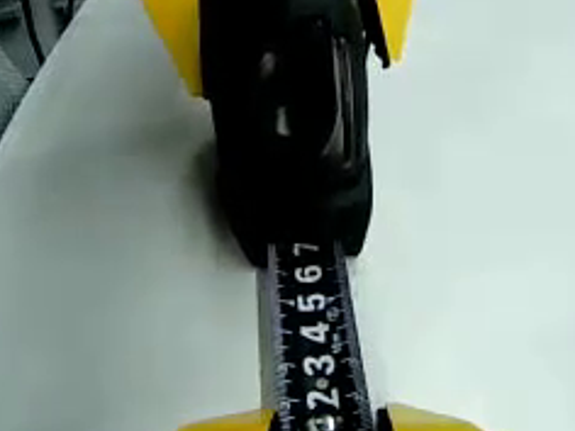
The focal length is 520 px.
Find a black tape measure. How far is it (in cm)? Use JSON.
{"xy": [325, 417], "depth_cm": 11.3}
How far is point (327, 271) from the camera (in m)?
0.148
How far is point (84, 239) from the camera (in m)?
0.175
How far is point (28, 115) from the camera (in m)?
0.236
